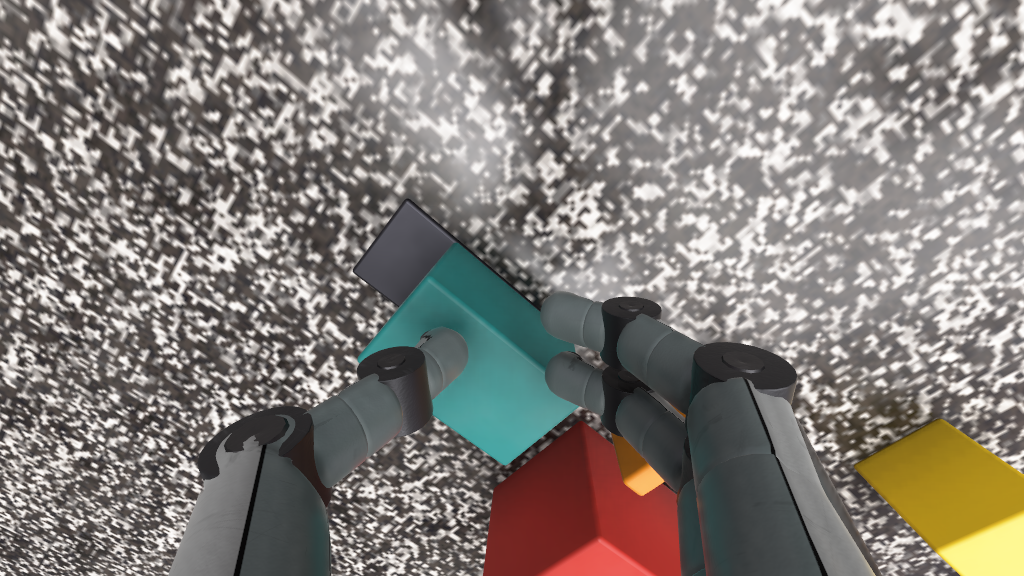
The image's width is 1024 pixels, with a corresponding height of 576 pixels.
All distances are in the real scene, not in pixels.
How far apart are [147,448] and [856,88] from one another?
0.435 metres

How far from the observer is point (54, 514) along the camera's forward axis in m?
0.279

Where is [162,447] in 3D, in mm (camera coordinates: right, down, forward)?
(-233, 106, 244)

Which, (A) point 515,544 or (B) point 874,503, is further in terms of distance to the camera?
(B) point 874,503

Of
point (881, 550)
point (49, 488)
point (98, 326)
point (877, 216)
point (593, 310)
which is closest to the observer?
point (593, 310)

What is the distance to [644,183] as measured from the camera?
6.42 inches

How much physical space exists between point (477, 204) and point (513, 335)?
0.066 meters

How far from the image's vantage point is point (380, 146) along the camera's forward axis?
164 millimetres

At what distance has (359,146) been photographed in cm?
16.5

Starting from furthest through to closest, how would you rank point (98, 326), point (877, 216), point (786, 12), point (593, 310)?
1. point (98, 326)
2. point (877, 216)
3. point (786, 12)
4. point (593, 310)

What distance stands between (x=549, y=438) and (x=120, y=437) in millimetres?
283

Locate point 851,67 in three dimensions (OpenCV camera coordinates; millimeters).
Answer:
(132, -86, 143)

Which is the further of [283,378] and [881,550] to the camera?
[881,550]

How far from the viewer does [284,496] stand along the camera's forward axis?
0.204ft

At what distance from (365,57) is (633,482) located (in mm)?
206

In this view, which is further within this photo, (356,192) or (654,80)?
(356,192)

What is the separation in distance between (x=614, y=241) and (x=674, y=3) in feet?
0.306

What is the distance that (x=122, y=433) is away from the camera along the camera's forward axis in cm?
24.2

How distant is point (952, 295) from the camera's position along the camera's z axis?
173 millimetres

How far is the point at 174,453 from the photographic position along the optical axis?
0.246 meters

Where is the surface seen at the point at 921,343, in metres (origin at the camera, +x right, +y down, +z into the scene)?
(0.204, 0.028, 0.183)

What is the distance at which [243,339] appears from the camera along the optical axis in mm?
208

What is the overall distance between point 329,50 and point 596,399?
0.171 metres
